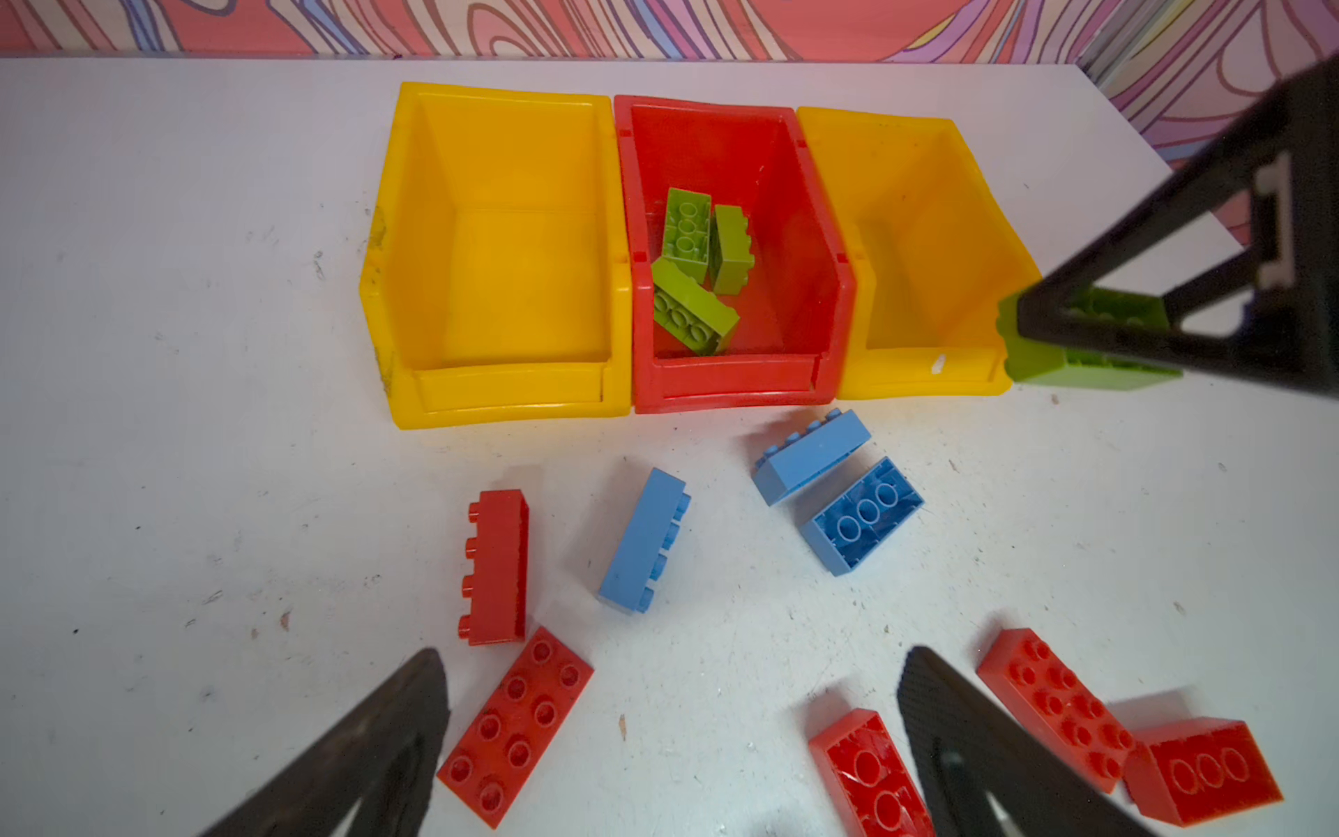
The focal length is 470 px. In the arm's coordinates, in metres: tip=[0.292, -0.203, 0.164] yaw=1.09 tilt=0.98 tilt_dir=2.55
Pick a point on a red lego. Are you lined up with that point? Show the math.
Red lego: at (490, 762)
Going straight down, the gripper lands at: (617, 686)
Offset right in the image ≈ -0.052 m
Offset up in the image ≈ -0.025 m
Image right, in the arm's axes = (cos(yaw), sin(yaw)) = (cos(1.09), sin(1.09)) = (0.462, 0.887)
Image up, in the arm's axes = (-sin(yaw), cos(yaw)) = (-0.887, 0.462)
Move = offset right × image right + offset up × image up = -0.052 × (0.462, 0.887) + (-0.025) × (-0.887, 0.462) = (-0.002, -0.058) m
New position = tip + move = (0.292, -0.203) + (-0.002, -0.058) = (0.290, -0.261) m
Length of the move = √((-0.002)² + (-0.058)²) = 0.058 m
Lined up (within 0.02 m)? 0.058 ≥ 0.02, so no
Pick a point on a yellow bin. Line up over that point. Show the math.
Yellow bin: at (495, 289)
Going straight down, the gripper lands at: (617, 686)
Offset right in the image ≈ -0.091 m
Offset up in the image ≈ 0.215 m
Image right, in the arm's axes = (cos(yaw), sin(yaw)) = (cos(1.09), sin(1.09)) = (0.462, 0.887)
Image up, in the arm's axes = (-sin(yaw), cos(yaw)) = (-0.887, 0.462)
Move = offset right × image right + offset up × image up = -0.091 × (0.462, 0.887) + 0.215 × (-0.887, 0.462) = (-0.233, 0.019) m
New position = tip + move = (0.292, -0.203) + (-0.233, 0.019) = (0.059, -0.184) m
Length of the move = √((-0.233)² + 0.019²) = 0.234 m
Lined up already (within 0.02 m)? 0.234 ≥ 0.02, so no
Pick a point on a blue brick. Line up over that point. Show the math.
Blue brick: at (653, 527)
Going straight down, the gripper lands at: (617, 686)
Offset right in the image ≈ 0.012 m
Offset up in the image ≈ 0.064 m
Image right, in the arm's axes = (cos(yaw), sin(yaw)) = (cos(1.09), sin(1.09)) = (0.462, 0.887)
Image up, in the arm's axes = (-sin(yaw), cos(yaw)) = (-0.887, 0.462)
Move = offset right × image right + offset up × image up = 0.012 × (0.462, 0.887) + 0.064 × (-0.887, 0.462) = (-0.051, 0.040) m
New position = tip + move = (0.292, -0.203) + (-0.051, 0.040) = (0.241, -0.163) m
Length of the move = √((-0.051)² + 0.040²) = 0.065 m
Lined up already (within 0.02 m)? 0.065 ≥ 0.02, so no
